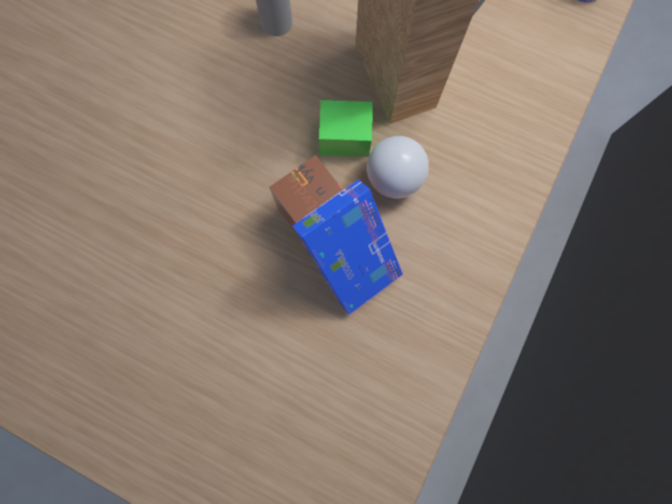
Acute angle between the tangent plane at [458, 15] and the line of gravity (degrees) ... 0
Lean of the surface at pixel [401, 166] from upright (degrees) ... 69
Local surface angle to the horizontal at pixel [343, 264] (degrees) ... 56
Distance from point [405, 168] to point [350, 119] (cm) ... 8.8
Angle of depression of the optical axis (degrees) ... 77
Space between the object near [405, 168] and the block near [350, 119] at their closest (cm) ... 0.6
